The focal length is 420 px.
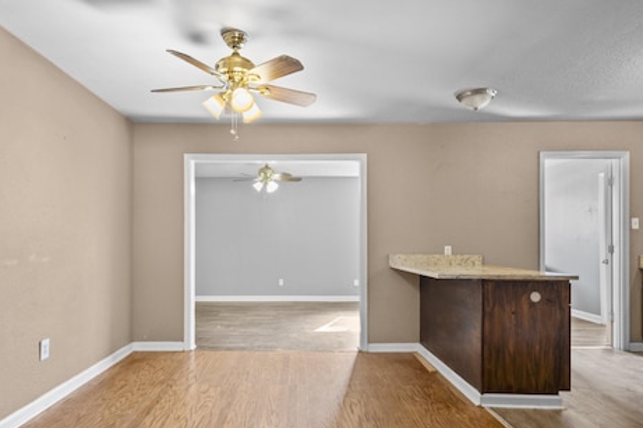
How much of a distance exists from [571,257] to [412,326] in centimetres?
359

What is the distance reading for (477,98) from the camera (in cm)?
356

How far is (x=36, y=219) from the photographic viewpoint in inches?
103

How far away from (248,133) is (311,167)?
2714 mm

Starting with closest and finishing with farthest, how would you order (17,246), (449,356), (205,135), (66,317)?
(17,246) < (66,317) < (449,356) < (205,135)

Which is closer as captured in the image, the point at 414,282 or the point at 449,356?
the point at 449,356

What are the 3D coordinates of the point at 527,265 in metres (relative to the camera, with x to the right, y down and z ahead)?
(2.10, 0.54, 4.50)

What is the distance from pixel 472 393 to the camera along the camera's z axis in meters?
3.02

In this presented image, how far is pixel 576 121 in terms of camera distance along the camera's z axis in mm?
4597

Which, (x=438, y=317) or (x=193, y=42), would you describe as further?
(x=438, y=317)

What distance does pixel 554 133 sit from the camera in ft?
15.0

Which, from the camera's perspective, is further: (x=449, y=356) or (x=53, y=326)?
(x=449, y=356)

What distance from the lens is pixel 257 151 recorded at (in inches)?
173

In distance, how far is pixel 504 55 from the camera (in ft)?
9.64

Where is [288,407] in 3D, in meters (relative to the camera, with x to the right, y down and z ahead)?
(-0.23, 1.29, 2.75)

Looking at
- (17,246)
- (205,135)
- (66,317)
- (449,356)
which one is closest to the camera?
(17,246)

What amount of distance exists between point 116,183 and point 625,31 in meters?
3.97

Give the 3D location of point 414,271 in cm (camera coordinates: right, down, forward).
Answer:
(78, 49, 365)

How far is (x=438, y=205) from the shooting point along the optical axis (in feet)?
14.8

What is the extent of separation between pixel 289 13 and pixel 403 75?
4.01 ft

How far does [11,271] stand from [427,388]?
9.67ft

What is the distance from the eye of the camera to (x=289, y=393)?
3.01 m

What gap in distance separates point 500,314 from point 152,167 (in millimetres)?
3451
